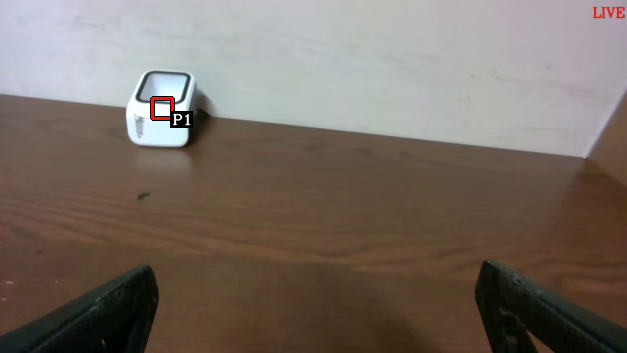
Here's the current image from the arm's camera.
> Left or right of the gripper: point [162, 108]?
Left.
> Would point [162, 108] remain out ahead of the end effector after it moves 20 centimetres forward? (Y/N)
Y.
